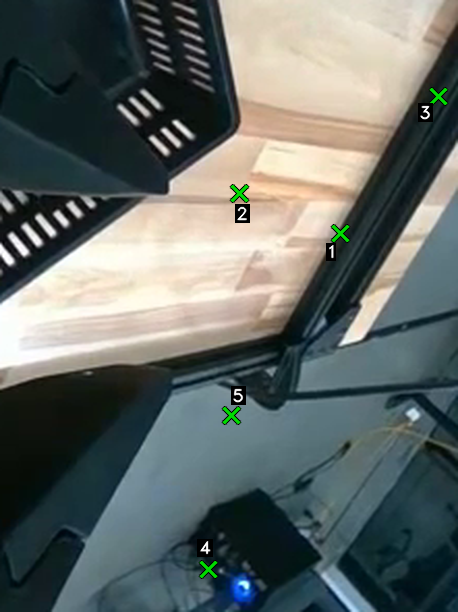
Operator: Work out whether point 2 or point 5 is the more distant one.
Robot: point 5
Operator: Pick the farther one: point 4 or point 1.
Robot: point 4
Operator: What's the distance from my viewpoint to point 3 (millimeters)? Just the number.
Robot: 504
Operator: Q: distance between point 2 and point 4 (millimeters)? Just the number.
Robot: 3319
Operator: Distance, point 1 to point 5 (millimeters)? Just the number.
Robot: 2446
